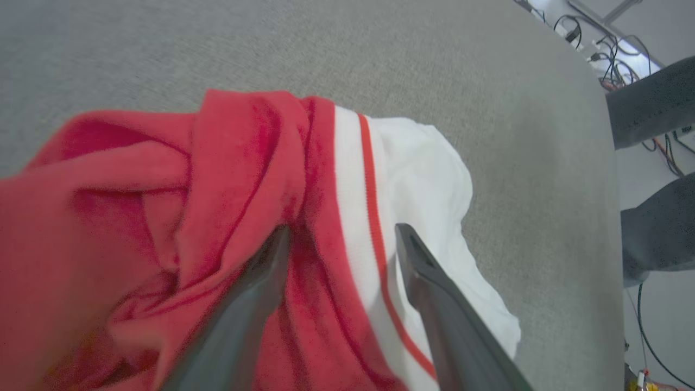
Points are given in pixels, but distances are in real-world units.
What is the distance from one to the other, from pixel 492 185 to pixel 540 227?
0.156ft

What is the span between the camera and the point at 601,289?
0.620ft

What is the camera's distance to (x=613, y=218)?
21.9 centimetres

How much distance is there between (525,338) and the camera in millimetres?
155

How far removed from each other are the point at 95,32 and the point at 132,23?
0.022 meters

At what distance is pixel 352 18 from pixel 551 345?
26.2 centimetres

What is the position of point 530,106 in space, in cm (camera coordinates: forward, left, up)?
(22.9, -16.1, 7.2)

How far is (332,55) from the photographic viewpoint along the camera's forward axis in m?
0.184

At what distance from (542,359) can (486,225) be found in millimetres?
85

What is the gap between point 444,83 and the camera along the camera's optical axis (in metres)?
0.204

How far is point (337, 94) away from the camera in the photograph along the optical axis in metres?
0.171

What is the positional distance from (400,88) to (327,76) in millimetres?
52

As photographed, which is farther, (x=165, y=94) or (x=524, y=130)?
(x=524, y=130)

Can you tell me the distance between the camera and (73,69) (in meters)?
0.144

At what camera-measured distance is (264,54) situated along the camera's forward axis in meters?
0.171

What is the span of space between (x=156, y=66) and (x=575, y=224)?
307 mm

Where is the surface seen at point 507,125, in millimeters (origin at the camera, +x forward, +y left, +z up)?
(210, -128, 51)

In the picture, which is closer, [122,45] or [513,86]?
[122,45]

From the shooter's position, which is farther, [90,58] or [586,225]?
[586,225]

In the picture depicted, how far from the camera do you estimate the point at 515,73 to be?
9.43 inches

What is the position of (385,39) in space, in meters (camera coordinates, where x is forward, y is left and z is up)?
(0.205, -0.031, 0.115)
